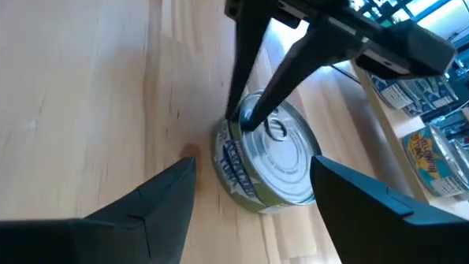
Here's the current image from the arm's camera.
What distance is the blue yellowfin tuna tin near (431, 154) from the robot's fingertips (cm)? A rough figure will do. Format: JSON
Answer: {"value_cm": 28}
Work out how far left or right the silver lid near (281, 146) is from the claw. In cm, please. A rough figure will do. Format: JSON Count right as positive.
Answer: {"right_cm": 2}
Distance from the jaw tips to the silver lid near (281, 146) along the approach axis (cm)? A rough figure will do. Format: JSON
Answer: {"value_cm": 6}
